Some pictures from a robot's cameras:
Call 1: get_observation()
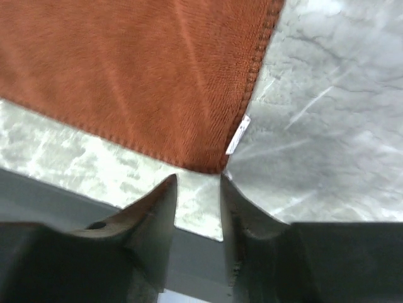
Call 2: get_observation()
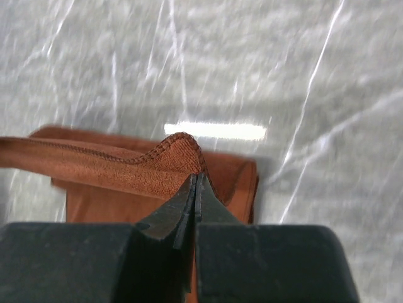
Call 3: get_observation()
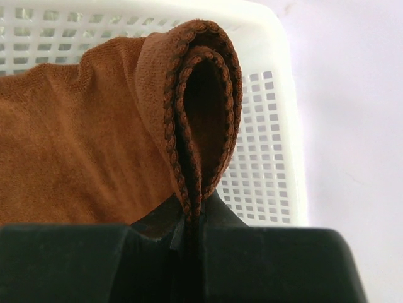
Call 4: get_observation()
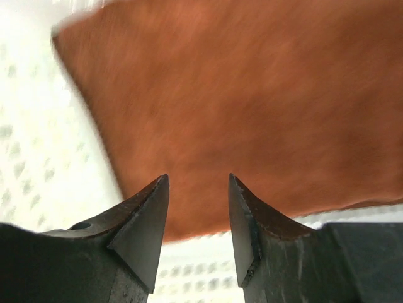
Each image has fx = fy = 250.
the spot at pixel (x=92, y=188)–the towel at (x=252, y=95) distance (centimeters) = 14.9
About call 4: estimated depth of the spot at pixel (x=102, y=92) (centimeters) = 17.8
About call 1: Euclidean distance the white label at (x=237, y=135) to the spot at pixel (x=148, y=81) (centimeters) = 5.6
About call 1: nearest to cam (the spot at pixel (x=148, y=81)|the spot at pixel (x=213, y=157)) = spot at pixel (x=148, y=81)
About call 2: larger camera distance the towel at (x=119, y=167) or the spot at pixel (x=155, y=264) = towel at (x=119, y=167)
